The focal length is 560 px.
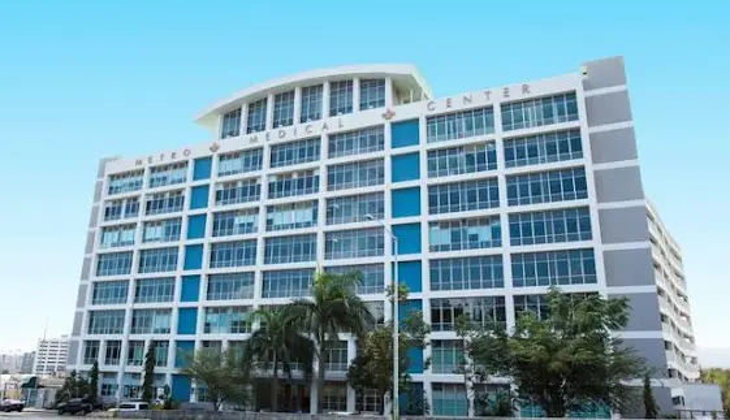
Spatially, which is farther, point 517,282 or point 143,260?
point 143,260

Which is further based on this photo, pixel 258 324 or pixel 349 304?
pixel 258 324

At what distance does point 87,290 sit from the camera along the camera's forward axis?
222ft

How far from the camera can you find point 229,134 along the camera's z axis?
66890mm

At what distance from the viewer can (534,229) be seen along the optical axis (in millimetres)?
45695

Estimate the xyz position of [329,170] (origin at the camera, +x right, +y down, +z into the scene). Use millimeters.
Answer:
(-3553, -3940, 56396)

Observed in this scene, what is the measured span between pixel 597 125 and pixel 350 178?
22.7m

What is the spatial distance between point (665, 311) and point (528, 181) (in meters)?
19.9

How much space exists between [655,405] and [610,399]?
6681 mm

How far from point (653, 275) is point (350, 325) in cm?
2261

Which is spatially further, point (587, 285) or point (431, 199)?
point (431, 199)

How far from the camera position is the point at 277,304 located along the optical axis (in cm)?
5433

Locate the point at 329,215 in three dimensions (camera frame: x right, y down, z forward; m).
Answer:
(-3.47, 0.51, 55.03)

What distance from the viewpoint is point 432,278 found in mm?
48336

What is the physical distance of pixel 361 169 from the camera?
54867 mm

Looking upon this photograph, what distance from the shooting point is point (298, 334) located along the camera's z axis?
142 feet

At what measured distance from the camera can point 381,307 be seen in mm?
49225

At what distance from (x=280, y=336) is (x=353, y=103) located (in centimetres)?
2691

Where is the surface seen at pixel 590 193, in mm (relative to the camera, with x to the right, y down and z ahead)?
(17623, -1324, 43960)

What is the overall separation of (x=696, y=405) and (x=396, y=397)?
95.2ft

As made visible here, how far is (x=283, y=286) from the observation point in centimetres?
5514

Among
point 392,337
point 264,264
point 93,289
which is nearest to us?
point 392,337

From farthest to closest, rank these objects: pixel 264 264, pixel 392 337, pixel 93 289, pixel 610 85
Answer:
pixel 93 289 → pixel 264 264 → pixel 610 85 → pixel 392 337
